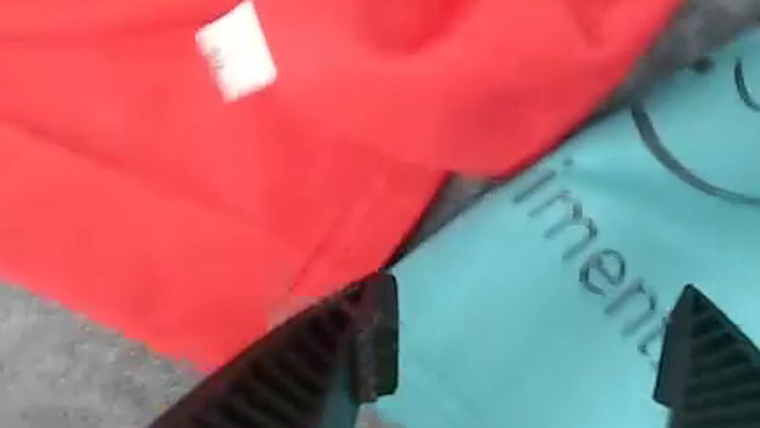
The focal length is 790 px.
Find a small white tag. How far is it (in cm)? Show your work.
Location: (233, 46)
Edge pixels: (221, 17), (257, 90)
Size in the image = sqrt((257 - 221)^2 + (90 - 17)^2) = 81 px
Real size: about 1.9 cm
Depth = focal length * real size / size in the image = 790 * 1.9 / 81 = 18.5 cm
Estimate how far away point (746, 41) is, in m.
0.194
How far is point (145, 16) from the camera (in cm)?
19.2
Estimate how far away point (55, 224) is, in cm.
21.0
